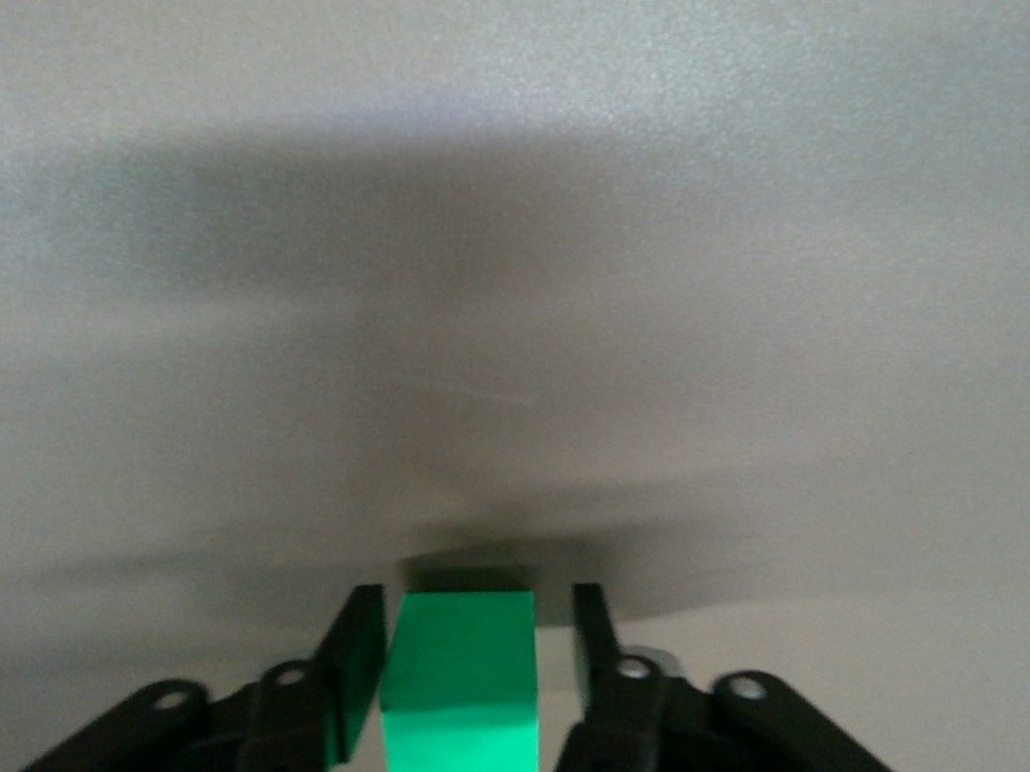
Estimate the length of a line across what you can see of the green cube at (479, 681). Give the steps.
Real span ≈ 3.4 cm
Endpoints: (382, 681), (538, 681)
Apparent span = 538 - 382 = 156 px
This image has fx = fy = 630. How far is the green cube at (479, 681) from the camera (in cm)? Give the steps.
Distance from the camera = focal length × real span / apparent span = 630 × 3.4 / 156 = 13.7 cm
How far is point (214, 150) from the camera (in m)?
0.127
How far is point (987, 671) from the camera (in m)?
0.177
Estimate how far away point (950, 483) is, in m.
0.155
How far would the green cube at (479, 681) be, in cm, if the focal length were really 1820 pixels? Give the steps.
Distance from the camera = focal length × real span / apparent span = 1820 × 3.4 / 156 = 39.7 cm
